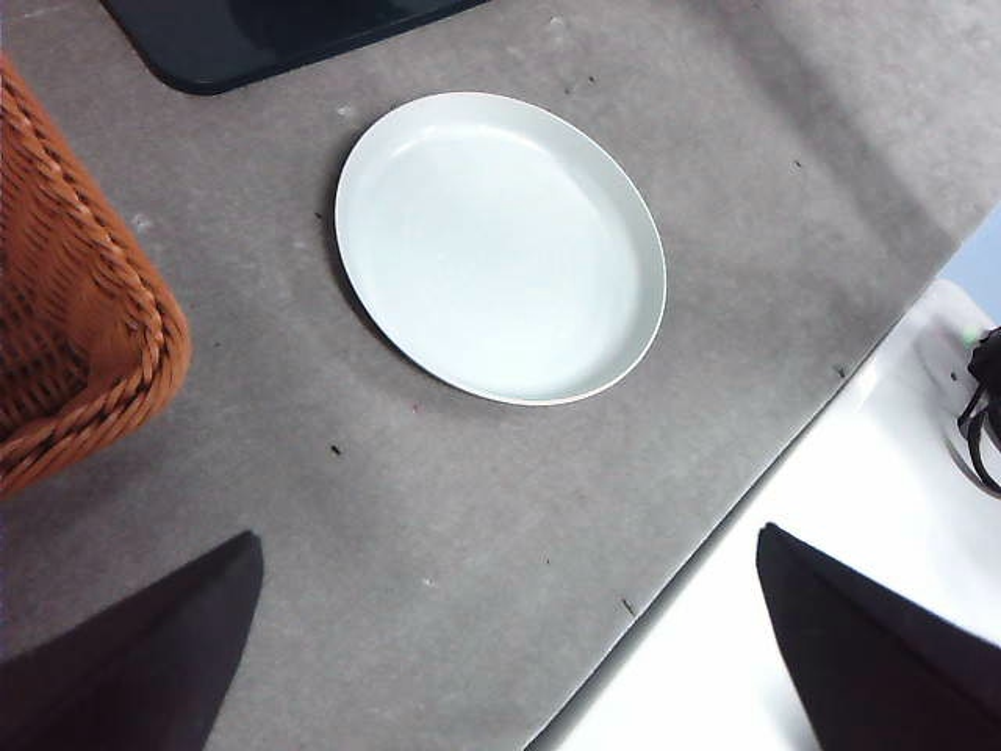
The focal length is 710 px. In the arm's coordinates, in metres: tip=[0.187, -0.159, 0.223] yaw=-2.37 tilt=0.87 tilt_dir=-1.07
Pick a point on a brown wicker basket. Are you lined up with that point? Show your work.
Brown wicker basket: at (96, 344)
Where the gripper would land if lowered straight down: (366, 659)
Error right in the picture ~ -0.118 m
Error up in the picture ~ 0.107 m
Picture right, in the arm's axes = (cos(yaw), sin(yaw)) = (cos(-2.37), sin(-2.37)) = (-0.717, -0.697)
Picture up, in the arm's axes = (-sin(yaw), cos(yaw)) = (0.697, -0.717)
Move = error right * picture right + error up * picture up = -0.118 * (-0.717, -0.697) + 0.107 * (0.697, -0.717) = (0.159, 0.006) m
New position = tip + move = (0.187, -0.159) + (0.159, 0.006) = (0.346, -0.153) m
Distance to move = sqrt(0.159**2 + 0.006**2) = 0.159 m
Lined up (within 0.02 m)? 0.159 >= 0.02, so no
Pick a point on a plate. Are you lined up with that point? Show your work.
Plate: at (502, 251)
Where the gripper would land if lowered straight down: (366, 659)
Error right in the picture ~ 0.054 m
Error up in the picture ~ 0.210 m
Picture right, in the arm's axes = (cos(yaw), sin(yaw)) = (cos(-2.37), sin(-2.37)) = (-0.717, -0.697)
Picture up, in the arm's axes = (-sin(yaw), cos(yaw)) = (0.697, -0.717)
Move = error right * picture right + error up * picture up = 0.054 * (-0.717, -0.697) + 0.210 * (0.697, -0.717) = (0.108, -0.188) m
New position = tip + move = (0.187, -0.159) + (0.108, -0.188) = (0.295, -0.347) m
Distance to move = sqrt(0.108**2 + (-0.188)**2) = 0.217 m
Lined up (within 0.02 m)? 0.217 >= 0.02, so no
